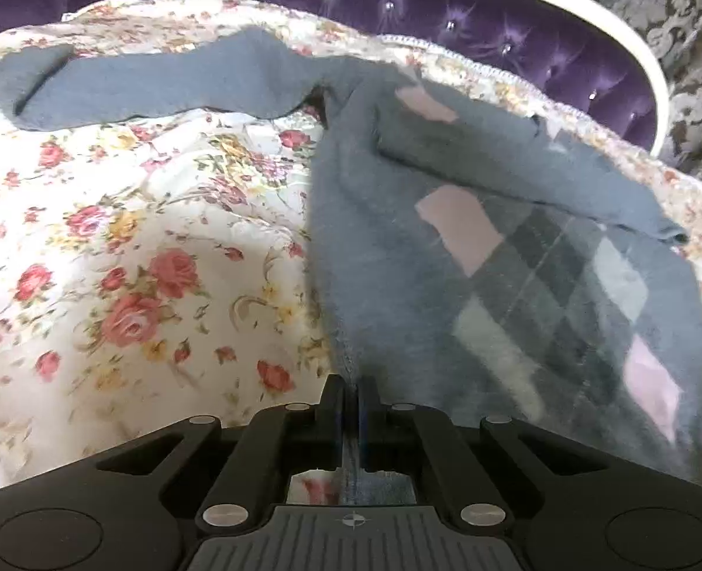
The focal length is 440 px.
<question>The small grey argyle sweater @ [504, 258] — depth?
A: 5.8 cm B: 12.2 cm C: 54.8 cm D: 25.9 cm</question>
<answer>D</answer>
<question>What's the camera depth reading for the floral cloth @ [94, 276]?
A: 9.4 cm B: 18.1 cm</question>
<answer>B</answer>
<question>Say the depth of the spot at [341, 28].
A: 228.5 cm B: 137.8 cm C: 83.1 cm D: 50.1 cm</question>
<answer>D</answer>
